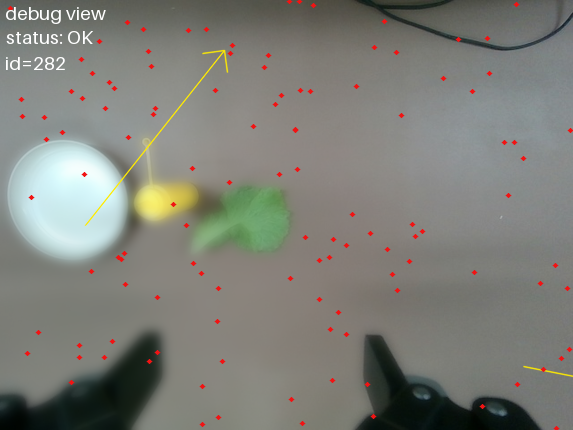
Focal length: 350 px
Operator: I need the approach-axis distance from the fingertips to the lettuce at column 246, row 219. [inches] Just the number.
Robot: 16.1
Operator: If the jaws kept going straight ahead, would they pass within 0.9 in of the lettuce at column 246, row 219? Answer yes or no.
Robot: no
